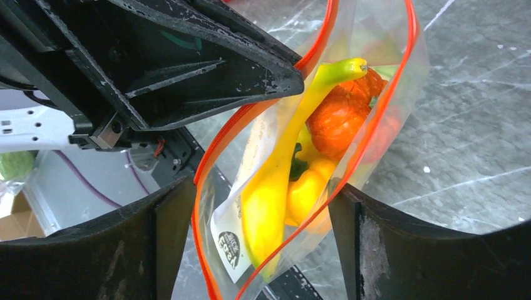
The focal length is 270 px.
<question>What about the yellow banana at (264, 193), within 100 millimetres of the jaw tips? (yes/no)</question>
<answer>Yes.</answer>
